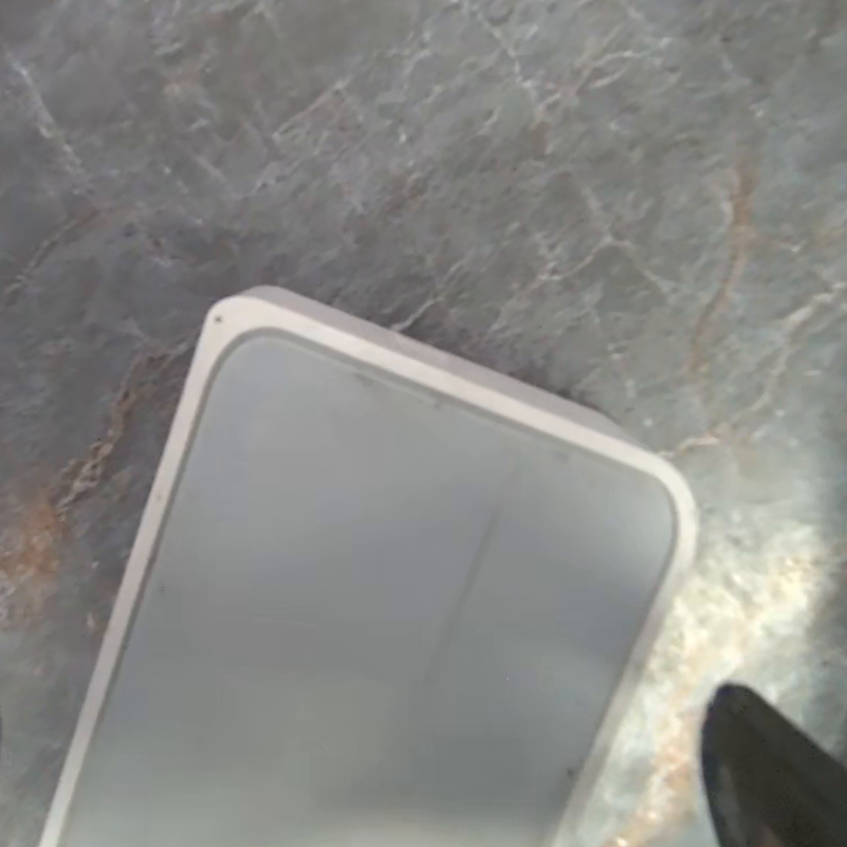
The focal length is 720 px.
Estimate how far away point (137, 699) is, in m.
0.101
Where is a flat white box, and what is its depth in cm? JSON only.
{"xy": [400, 497], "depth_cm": 9.5}
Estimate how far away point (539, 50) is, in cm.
10.8
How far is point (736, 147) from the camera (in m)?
0.107
